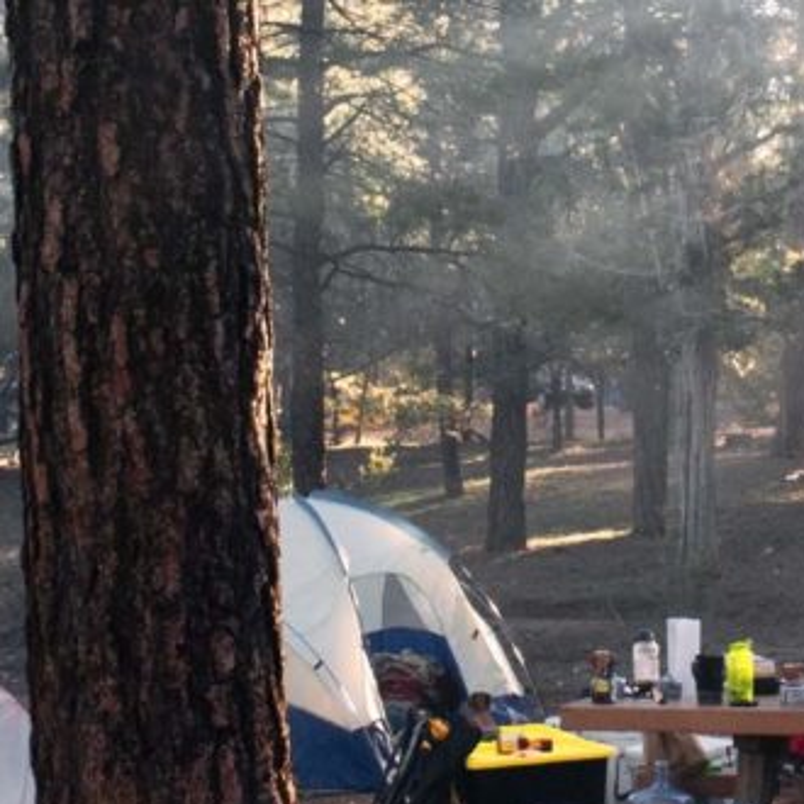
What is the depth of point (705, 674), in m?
8.55
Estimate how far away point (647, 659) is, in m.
9.08
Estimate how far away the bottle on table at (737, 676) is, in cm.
831.2
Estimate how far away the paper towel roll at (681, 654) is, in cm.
904.7
